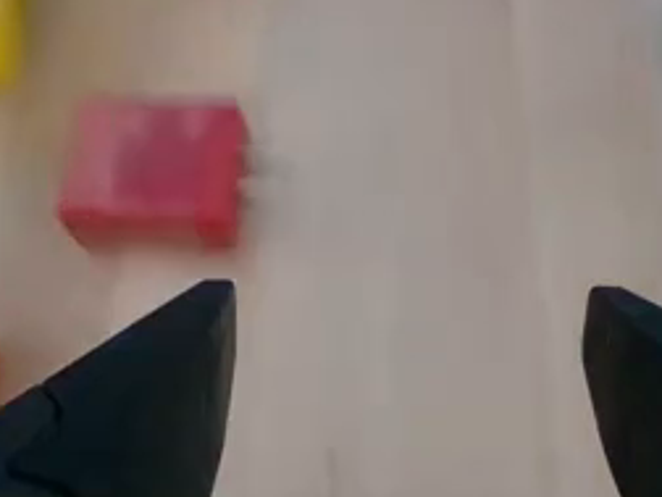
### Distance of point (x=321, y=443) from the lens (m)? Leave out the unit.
0.267

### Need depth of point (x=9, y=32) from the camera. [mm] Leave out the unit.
308

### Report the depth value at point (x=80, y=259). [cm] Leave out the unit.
29.2

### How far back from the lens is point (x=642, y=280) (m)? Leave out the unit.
0.281

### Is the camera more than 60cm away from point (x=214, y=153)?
no

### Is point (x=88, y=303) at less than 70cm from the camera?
yes

